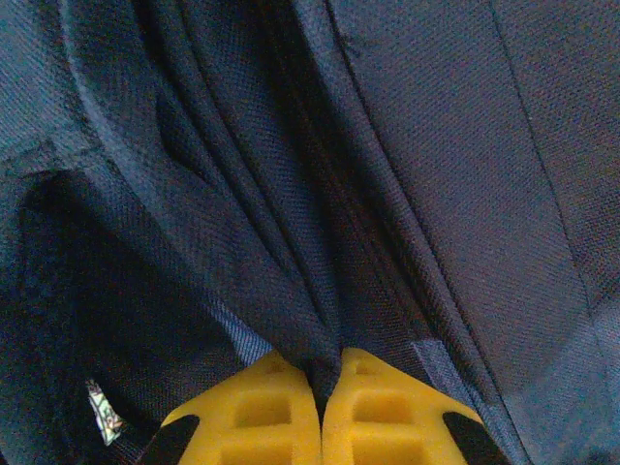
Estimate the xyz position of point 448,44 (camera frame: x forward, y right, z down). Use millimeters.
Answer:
(80, 29, -40)

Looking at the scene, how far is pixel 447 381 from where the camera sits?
100mm

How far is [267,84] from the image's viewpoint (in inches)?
3.03

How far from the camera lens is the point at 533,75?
0.291 ft

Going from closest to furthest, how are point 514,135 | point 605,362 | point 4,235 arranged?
point 4,235 < point 514,135 < point 605,362

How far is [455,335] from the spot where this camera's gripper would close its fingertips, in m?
0.035

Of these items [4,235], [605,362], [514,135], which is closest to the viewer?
[4,235]

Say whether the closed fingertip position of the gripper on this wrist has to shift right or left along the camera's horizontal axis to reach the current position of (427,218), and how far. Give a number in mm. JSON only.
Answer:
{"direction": "right", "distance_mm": 24}

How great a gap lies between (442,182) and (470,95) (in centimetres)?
2.1

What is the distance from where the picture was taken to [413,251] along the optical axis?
8.8 cm

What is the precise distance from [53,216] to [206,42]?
4.7 cm

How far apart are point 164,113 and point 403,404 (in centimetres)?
6.9

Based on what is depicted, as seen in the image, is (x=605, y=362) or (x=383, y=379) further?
(x=605, y=362)

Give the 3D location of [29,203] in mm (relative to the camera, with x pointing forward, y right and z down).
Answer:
(72, -54, -6)

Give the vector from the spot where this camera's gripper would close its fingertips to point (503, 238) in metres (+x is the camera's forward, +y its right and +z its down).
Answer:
(0.002, 0.046, -0.033)

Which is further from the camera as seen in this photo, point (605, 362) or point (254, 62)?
point (605, 362)

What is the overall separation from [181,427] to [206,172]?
44 mm

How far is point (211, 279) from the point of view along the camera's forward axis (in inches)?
2.80

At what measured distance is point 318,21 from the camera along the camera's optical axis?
0.071 metres

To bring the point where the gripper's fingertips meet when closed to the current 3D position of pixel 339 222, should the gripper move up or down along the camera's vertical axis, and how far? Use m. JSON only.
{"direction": "up", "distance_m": 0.037}

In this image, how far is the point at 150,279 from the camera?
0.274 feet

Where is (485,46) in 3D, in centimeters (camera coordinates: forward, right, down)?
(8.3, 3.8, -4.1)

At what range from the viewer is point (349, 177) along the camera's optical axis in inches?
3.32

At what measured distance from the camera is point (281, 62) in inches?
2.99

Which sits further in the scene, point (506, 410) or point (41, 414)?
point (506, 410)

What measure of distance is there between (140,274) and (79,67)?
0.043m
